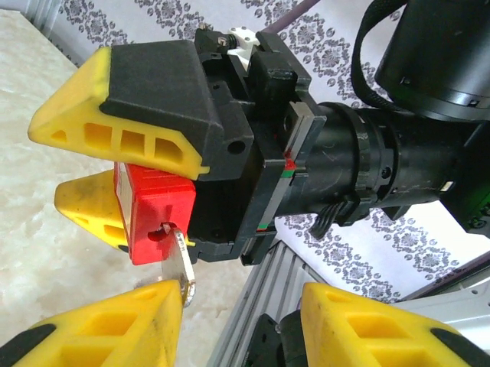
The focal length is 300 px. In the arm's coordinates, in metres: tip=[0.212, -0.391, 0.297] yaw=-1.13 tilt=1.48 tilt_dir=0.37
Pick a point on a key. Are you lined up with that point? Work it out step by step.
Key: at (182, 267)
Spot straight below the gripper: below the picture
Error right in the picture ~ -0.020 m
Error up in the picture ~ 0.005 m
Picture right, in the arm's axes = (cos(yaw), sin(yaw)) = (cos(-1.13), sin(-1.13)) = (0.427, -0.904)
Picture up, in the arm's axes = (-sin(yaw), cos(yaw)) = (0.904, 0.427)
Move = error right * picture right + error up * picture up = -0.020 * (0.427, -0.904) + 0.005 * (0.904, 0.427) = (-0.004, 0.020) m
Target = tip + move = (0.212, -0.391) + (-0.004, 0.020) = (0.208, -0.371) m
Distance to move = sqrt((-0.004)**2 + 0.020**2) = 0.02040 m
Lined up (within 0.02 m)? 0.02040 >= 0.02, so no
